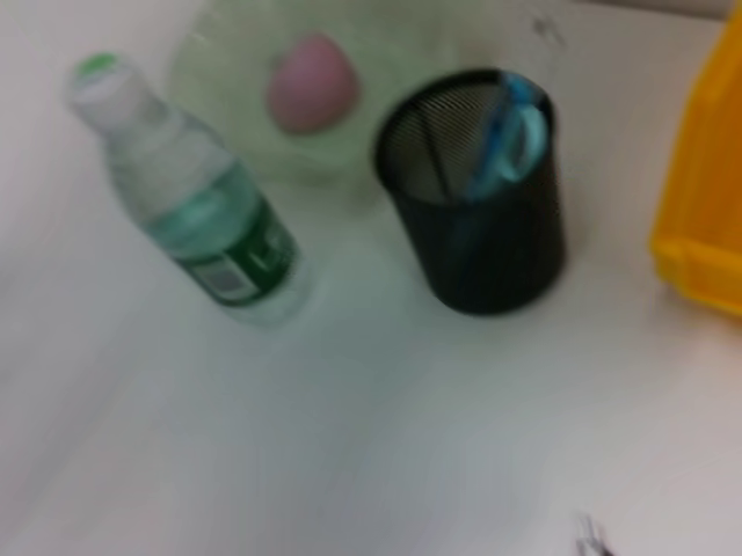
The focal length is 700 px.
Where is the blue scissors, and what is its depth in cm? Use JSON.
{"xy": [510, 132], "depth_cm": 32.1}
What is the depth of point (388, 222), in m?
0.431
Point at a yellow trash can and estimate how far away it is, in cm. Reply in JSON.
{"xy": [702, 221], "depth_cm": 33.3}
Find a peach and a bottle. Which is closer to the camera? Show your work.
Peach: pixel (311, 81), depth ~ 45.6 cm
Bottle: pixel (198, 197), depth ~ 33.0 cm
Depths: 33.0 < 45.6
Answer: bottle
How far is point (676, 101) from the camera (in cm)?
41.8
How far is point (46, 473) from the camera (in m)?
0.403
